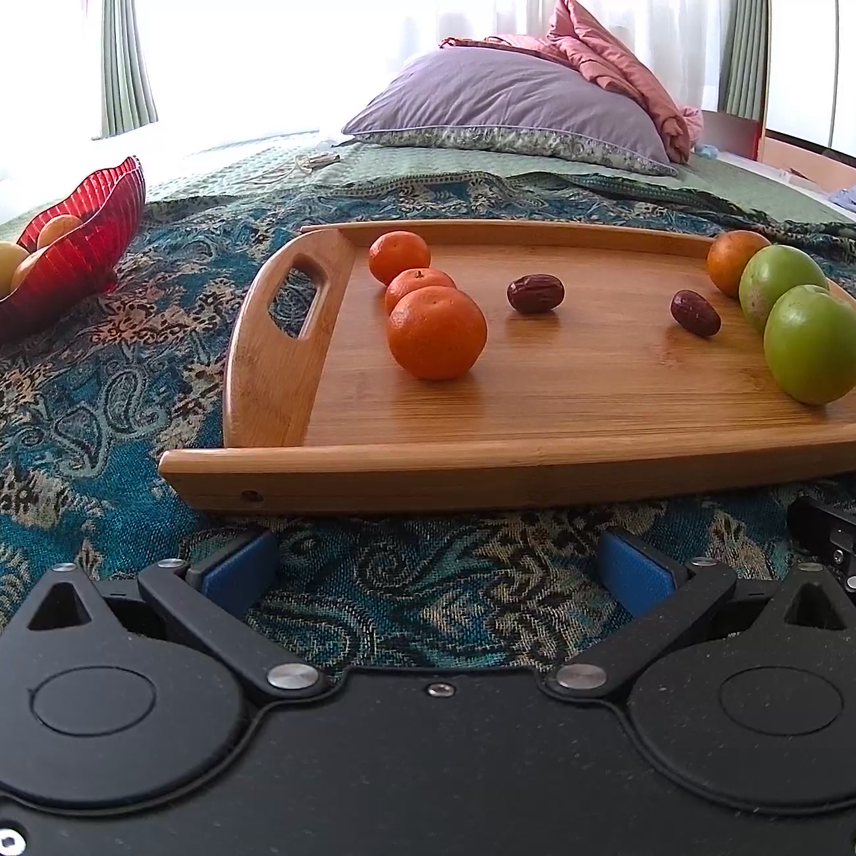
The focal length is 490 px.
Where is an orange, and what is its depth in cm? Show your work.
Position in the image: (436, 328)
Edges: (387, 333), (486, 333)
Size in pixels = 486 - 387 = 99 px
Actual size ≈ 4.0 cm
Distance = focal length · actual size / size in pixels = 490 · 4.0 / 99 = 19.8 cm
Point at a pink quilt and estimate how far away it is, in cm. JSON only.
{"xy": [579, 43], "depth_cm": 89.9}
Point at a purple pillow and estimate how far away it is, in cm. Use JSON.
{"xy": [484, 99], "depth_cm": 83.2}
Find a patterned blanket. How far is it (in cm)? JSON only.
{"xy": [41, 438], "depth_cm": 18.9}
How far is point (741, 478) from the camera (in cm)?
15.3
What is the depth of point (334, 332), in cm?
24.2
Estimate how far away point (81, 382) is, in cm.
22.7
